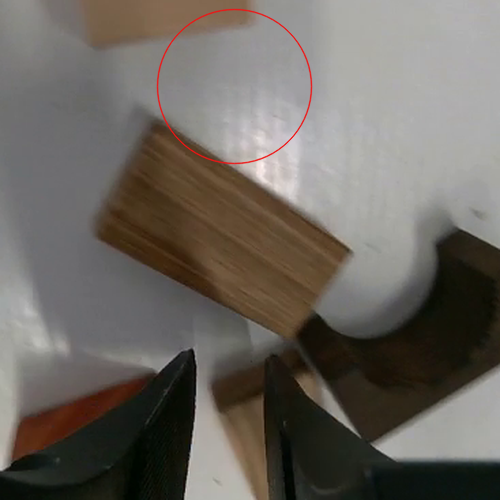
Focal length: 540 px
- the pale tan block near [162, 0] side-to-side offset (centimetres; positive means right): -1
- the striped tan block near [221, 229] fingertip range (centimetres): 4
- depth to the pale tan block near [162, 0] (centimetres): 9
